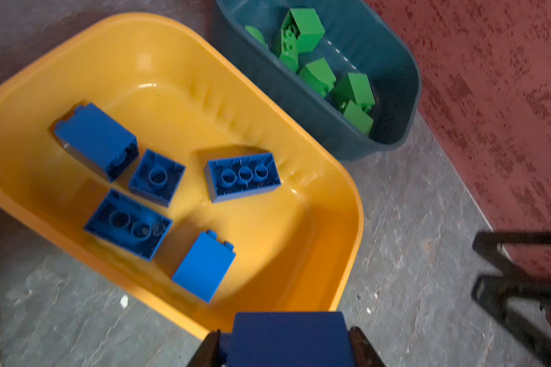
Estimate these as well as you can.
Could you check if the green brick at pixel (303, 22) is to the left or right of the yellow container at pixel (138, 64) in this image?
right
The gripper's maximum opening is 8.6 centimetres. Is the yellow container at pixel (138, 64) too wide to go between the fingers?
yep
